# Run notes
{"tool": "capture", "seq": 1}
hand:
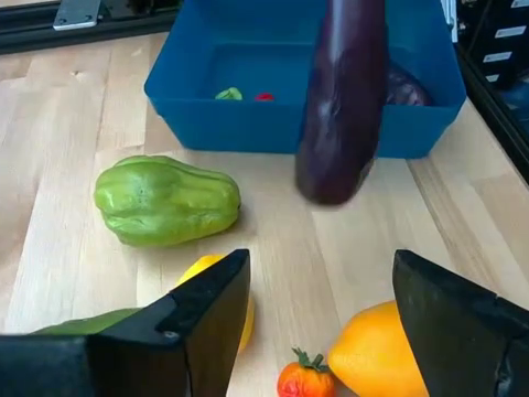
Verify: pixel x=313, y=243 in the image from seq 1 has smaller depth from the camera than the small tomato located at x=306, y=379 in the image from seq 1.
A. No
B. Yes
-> A
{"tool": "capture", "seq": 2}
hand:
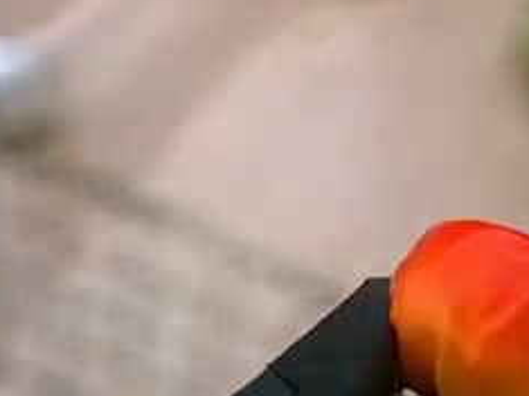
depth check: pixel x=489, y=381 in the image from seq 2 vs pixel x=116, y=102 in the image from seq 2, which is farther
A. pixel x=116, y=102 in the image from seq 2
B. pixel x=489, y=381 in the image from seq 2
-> A
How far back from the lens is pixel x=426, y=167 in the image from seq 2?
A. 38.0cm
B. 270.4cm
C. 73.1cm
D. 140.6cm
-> A
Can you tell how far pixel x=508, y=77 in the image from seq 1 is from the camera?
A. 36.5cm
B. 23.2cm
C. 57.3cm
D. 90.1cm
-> C
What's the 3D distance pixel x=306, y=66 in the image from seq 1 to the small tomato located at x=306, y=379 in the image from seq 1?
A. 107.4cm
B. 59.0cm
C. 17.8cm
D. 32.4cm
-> D
